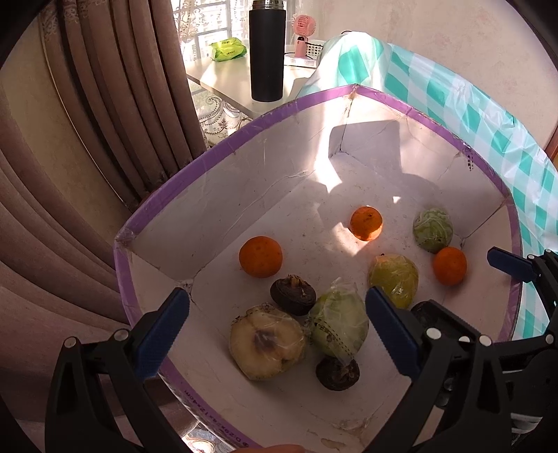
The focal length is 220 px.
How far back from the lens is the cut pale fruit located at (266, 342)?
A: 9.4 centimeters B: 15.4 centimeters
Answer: B
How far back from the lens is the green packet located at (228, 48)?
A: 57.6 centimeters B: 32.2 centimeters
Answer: A
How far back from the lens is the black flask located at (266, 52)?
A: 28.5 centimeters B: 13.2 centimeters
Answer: A
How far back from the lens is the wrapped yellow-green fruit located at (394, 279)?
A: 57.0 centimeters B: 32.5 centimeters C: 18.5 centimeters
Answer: C
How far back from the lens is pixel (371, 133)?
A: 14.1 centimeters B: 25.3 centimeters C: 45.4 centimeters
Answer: B
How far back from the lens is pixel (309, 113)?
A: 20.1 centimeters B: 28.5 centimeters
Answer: A
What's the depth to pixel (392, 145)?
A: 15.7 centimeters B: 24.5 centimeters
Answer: B
